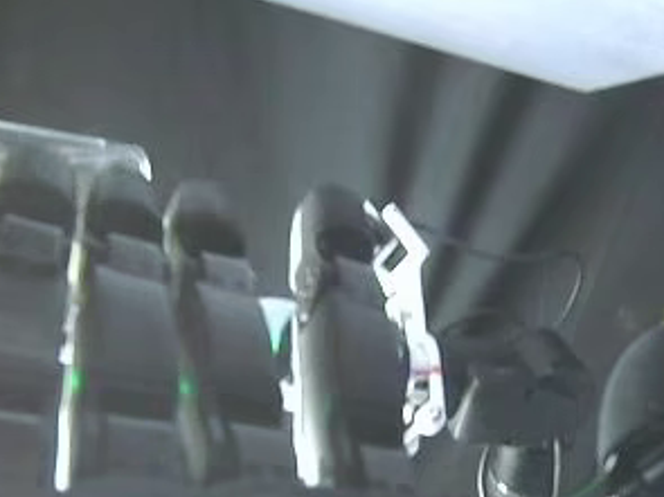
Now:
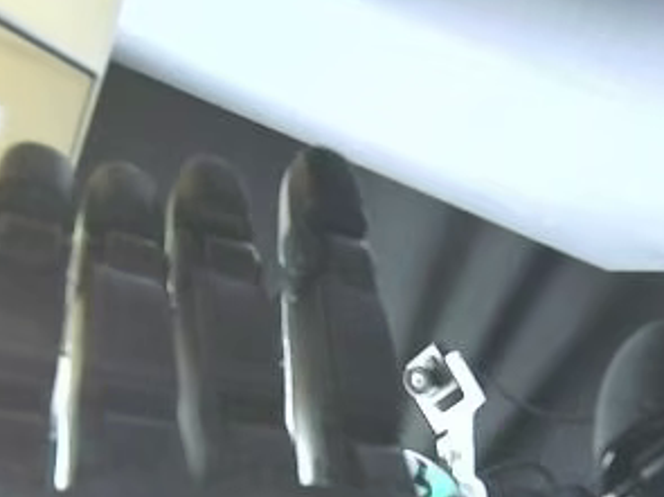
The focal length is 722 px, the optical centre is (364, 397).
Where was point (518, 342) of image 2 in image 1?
[497, 187]
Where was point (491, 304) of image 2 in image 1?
[465, 150]
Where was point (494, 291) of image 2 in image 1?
[465, 135]
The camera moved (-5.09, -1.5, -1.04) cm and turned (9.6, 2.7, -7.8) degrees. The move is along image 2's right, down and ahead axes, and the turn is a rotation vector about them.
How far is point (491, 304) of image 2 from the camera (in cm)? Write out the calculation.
Match in image 1: (465, 150)
Lens distortion: small
Without the rotation = (465, 150) rotated by (-9.6, -2.7, 7.8) degrees = (450, 292)
Parallax in x = 450 - 491 = -41 px
Pixels from centre = 450 - 364 = 86 px
Depth = (focal length * move right - pixels from centre * move ahead) / parallax = (722 * (-5.09) - 86 * (-1.04)) / (-41) = (-3674.98 - (-89.44)) / (-41) = -3585.54 / (-41) = 87.5 cm
